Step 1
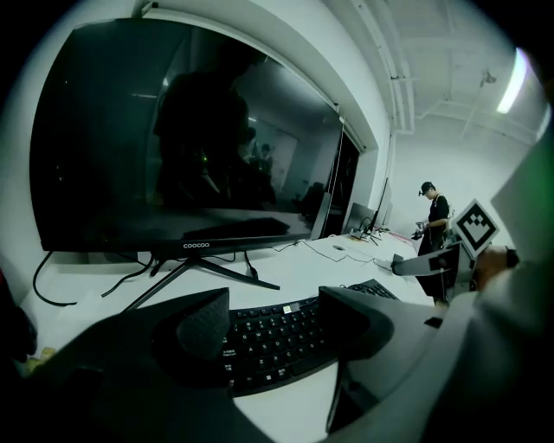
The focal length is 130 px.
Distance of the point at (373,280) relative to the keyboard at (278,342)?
34.8 centimetres

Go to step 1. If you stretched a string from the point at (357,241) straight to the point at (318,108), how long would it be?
84.7 centimetres

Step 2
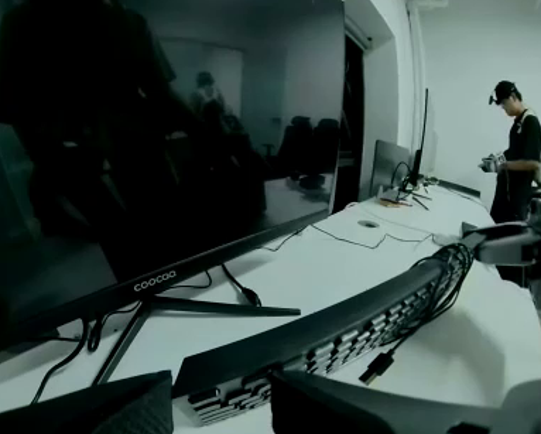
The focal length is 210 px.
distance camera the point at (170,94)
14.6 centimetres

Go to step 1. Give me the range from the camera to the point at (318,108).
23.2 centimetres

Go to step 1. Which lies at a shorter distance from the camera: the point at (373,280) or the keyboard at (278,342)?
the keyboard at (278,342)

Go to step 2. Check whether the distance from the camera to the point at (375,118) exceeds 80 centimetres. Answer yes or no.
yes

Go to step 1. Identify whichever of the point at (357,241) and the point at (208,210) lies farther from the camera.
the point at (357,241)

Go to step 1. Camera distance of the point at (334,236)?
83.2 centimetres

